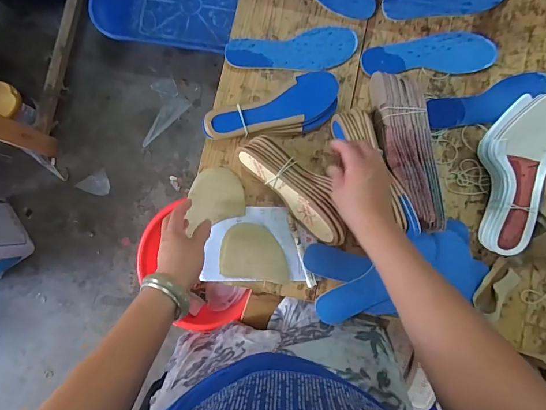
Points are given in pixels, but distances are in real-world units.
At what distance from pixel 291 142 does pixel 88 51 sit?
1.150 m

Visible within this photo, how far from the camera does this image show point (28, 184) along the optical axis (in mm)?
1292

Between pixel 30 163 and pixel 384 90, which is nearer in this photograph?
pixel 384 90

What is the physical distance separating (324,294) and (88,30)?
4.467 ft

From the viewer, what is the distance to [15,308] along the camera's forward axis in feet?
4.120

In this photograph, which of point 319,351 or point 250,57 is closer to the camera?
point 319,351

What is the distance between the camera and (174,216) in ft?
1.665

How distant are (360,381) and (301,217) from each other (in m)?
0.253

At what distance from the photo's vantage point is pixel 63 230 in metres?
1.301

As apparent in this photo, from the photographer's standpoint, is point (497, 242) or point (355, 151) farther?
point (497, 242)

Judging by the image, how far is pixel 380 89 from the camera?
1.954 feet

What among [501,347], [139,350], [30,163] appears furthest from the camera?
[30,163]

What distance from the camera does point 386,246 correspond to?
16.20 inches

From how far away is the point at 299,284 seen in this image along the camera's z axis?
0.617 metres

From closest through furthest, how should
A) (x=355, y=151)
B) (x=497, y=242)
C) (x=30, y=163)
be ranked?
(x=355, y=151), (x=497, y=242), (x=30, y=163)

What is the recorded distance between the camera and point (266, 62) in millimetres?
629

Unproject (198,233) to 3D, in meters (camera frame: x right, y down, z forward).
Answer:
(-0.106, 0.040, 0.497)

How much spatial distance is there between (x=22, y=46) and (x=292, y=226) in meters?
1.481

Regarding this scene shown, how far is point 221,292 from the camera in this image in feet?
3.472

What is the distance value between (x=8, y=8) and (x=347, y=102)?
147.1 cm

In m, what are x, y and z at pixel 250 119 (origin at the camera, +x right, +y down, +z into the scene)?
(-0.039, -0.148, 0.605)

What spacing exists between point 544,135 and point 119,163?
124.6 centimetres

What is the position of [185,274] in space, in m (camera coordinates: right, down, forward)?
(-0.111, 0.087, 0.446)
